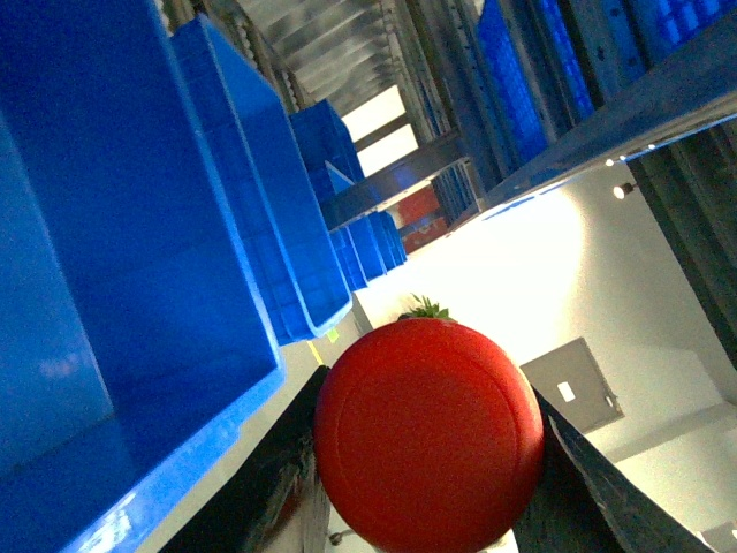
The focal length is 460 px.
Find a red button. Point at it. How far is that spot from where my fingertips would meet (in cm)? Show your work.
Where the fingertips would meet: pixel (408, 380), depth ≈ 10.2 cm
Red button: pixel (430, 422), depth ≈ 7.4 cm
Forward = object depth - fingertip depth = 7.4 - 10.2 = -2.8 cm
Right of the fingertips ≈ 0.1 cm
Down from the fingertips ≈ 0.1 cm
Straight-line distance = √(forward² + right² + down²) = √((-2.8)² + 0.1² + 0.1²) = 2.8 cm
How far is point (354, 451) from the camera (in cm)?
7.4
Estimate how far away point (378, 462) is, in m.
0.07
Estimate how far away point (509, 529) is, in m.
0.08
